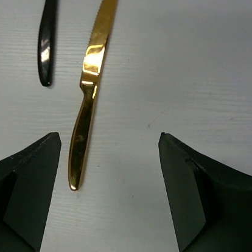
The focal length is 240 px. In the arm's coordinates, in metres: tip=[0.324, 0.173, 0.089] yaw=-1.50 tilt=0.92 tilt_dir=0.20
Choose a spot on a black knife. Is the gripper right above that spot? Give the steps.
Black knife: at (45, 33)
Going straight down, the gripper lands at: (123, 131)
Gap right in the picture ≈ -0.077 m
Gap up in the picture ≈ 0.098 m
Picture right, in the arm's axes = (cos(yaw), sin(yaw)) = (cos(-1.50), sin(-1.50)) = (0.071, -0.997)
Picture up, in the arm's axes = (-sin(yaw), cos(yaw)) = (0.997, 0.071)
Move = gap right × picture right + gap up × picture up = -0.077 × (0.071, -0.997) + 0.098 × (0.997, 0.071) = (0.092, 0.084) m
Goal = tip + move = (0.324, 0.173) + (0.092, 0.084) = (0.416, 0.257) m
Length of the move = √(0.092² + 0.084²) = 0.125 m
Lined up (within 0.02 m)? 0.125 ≥ 0.02, so no
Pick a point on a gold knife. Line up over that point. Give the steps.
Gold knife: at (92, 75)
Going straight down, the gripper lands at: (123, 131)
Gap right in the picture ≈ -0.029 m
Gap up in the picture ≈ 0.053 m
Picture right, in the arm's axes = (cos(yaw), sin(yaw)) = (cos(-1.50), sin(-1.50)) = (0.071, -0.997)
Picture up, in the arm's axes = (-sin(yaw), cos(yaw)) = (0.997, 0.071)
Move = gap right × picture right + gap up × picture up = -0.029 × (0.071, -0.997) + 0.053 × (0.997, 0.071) = (0.051, 0.033) m
Goal = tip + move = (0.324, 0.173) + (0.051, 0.033) = (0.375, 0.206) m
Length of the move = √(0.051² + 0.033²) = 0.061 m
Lined up before moving (within 0.02 m)? 0.061 ≥ 0.02, so no
